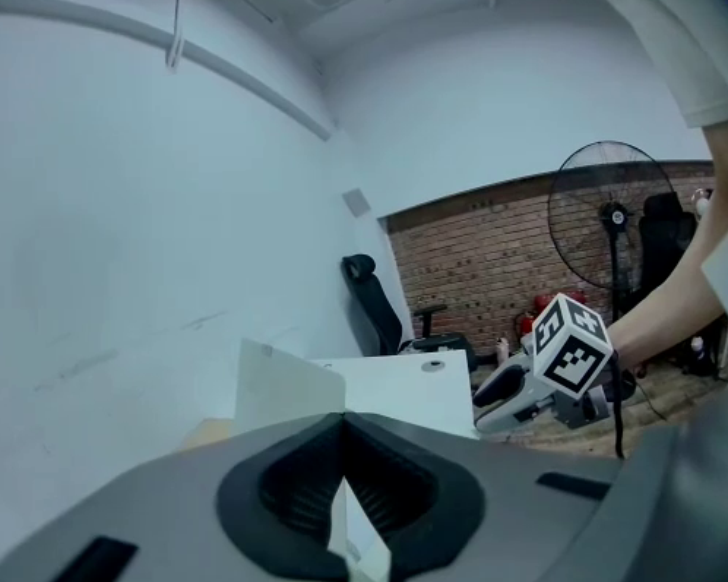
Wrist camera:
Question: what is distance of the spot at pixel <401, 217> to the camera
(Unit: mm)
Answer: about 1870 millimeters

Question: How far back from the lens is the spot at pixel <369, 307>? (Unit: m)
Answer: about 1.270 meters

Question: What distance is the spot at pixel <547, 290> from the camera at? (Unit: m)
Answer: about 1.573 meters

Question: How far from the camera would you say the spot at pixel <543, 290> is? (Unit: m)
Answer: about 1.587 meters

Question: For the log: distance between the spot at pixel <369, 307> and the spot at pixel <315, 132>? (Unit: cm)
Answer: about 130.8 centimeters

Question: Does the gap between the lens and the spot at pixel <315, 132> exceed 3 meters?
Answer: no

